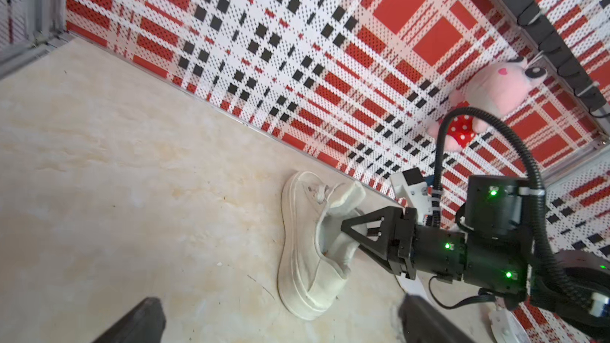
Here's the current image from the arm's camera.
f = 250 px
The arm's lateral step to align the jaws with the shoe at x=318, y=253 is 5.0 cm to the right.
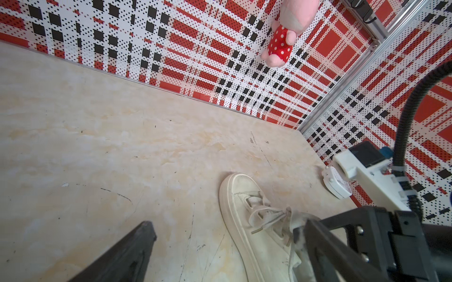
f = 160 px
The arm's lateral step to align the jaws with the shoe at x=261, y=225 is 5.1 cm to the right.
